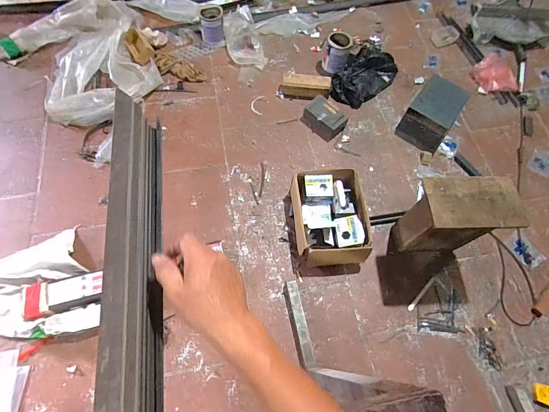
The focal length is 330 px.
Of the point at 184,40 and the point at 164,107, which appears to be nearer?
the point at 164,107

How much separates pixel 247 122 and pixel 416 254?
0.957 meters

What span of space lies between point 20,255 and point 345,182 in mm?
1285

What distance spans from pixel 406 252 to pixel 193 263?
1.135m

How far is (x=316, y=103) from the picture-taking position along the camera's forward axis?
1608mm

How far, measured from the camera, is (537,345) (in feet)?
4.062

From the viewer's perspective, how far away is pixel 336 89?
1.652m

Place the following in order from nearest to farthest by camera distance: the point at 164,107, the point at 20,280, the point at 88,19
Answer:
the point at 20,280 < the point at 164,107 < the point at 88,19

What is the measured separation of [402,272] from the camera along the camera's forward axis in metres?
1.305

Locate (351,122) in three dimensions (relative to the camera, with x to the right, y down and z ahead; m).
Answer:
(0.379, -0.411, 1.621)

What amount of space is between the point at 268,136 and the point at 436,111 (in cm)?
76.1

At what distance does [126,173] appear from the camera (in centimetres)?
44.0

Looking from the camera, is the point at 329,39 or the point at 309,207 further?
the point at 329,39

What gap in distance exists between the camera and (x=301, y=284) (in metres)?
1.275

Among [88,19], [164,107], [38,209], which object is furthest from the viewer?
[88,19]

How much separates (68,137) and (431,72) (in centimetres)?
183.8

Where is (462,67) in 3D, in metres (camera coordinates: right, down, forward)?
(1.016, -0.748, 1.784)

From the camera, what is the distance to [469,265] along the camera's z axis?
134.2 cm

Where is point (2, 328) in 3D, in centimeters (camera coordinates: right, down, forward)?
(-95.2, 42.9, 115.7)

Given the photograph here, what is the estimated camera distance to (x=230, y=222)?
1393mm

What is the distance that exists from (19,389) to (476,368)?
5.146 ft

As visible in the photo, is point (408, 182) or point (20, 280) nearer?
point (20, 280)

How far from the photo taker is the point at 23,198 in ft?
4.624
